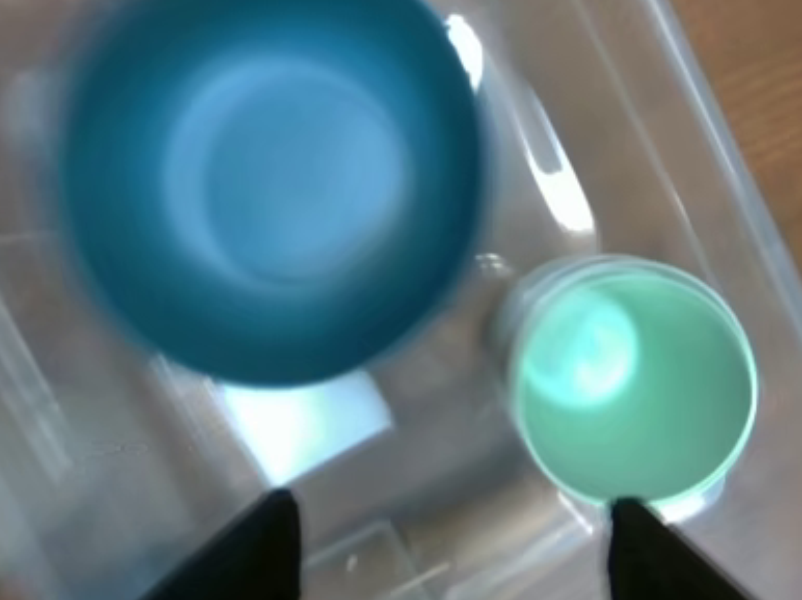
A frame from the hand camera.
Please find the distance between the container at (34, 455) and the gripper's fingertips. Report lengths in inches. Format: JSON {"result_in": 13.2}
